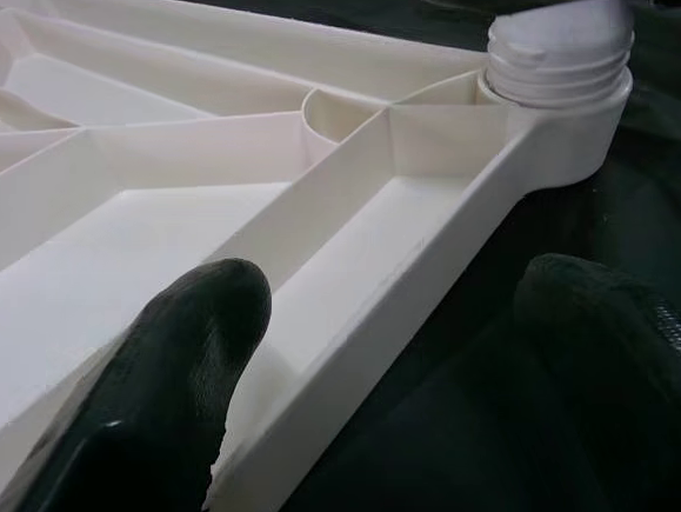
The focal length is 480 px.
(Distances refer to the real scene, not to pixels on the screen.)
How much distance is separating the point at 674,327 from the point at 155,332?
0.064m

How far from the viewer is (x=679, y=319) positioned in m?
0.059

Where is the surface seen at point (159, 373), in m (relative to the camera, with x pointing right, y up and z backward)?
(-0.020, -0.013, -0.054)

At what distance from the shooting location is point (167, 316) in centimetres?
6.3

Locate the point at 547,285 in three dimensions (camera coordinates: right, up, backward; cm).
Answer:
(3.6, -0.5, -8.3)

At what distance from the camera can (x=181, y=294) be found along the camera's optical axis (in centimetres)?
6.9

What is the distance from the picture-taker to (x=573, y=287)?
7.3 cm

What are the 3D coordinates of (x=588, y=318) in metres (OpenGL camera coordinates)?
(0.035, -0.009, -0.067)

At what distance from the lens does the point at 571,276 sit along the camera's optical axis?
7.7 cm

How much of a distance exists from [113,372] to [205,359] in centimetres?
1.2

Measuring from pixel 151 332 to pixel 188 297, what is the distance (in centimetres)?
1.0

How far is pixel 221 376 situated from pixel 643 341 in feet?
0.186

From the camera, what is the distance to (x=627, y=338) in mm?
59

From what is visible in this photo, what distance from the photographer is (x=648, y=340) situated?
5.7 cm

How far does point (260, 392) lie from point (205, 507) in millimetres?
14

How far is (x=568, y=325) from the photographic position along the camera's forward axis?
0.073 metres

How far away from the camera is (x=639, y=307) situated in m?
0.061
